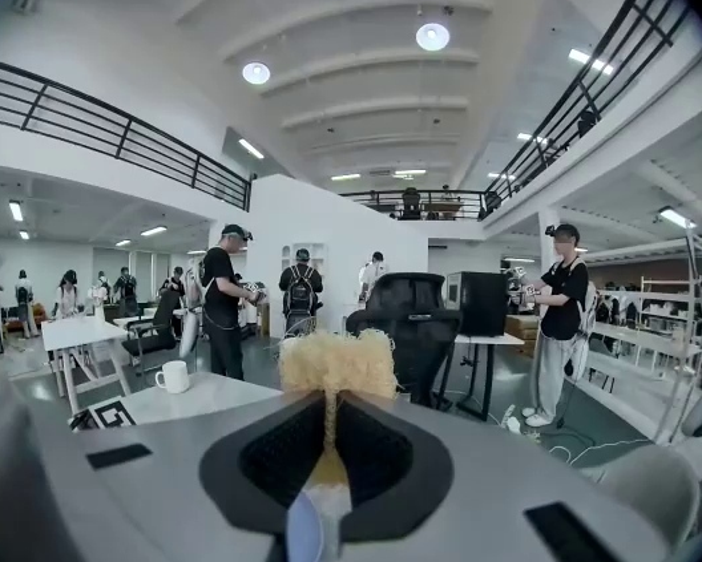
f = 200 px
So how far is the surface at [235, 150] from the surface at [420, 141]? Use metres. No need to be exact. 4.9
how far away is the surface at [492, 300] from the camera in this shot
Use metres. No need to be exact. 1.3
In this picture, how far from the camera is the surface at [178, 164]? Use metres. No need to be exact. 2.4
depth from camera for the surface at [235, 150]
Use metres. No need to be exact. 3.9
